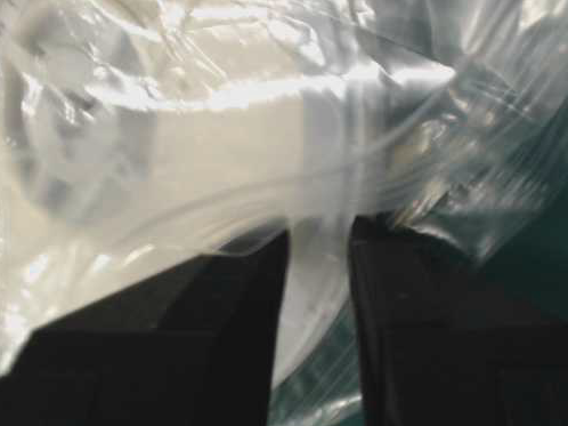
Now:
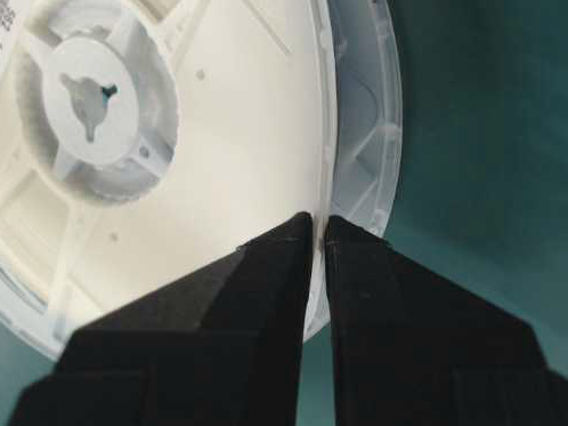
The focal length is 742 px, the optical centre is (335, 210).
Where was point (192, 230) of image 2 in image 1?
out of view
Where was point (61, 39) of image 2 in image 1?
out of view
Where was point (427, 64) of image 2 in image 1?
out of view
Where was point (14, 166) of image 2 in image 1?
out of view
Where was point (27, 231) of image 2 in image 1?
out of view
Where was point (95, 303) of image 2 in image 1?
out of view
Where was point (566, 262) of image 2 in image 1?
out of view
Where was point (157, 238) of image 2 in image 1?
out of view
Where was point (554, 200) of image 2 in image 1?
out of view
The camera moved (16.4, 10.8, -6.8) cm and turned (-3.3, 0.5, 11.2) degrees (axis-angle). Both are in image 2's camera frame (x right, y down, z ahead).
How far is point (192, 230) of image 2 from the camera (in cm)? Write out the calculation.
Same point in image 1: out of view, so can't triangulate
Depth ≈ 19.9 cm
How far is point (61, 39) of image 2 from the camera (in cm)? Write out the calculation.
Same point in image 1: out of view, so can't triangulate
Depth ≈ 21.1 cm
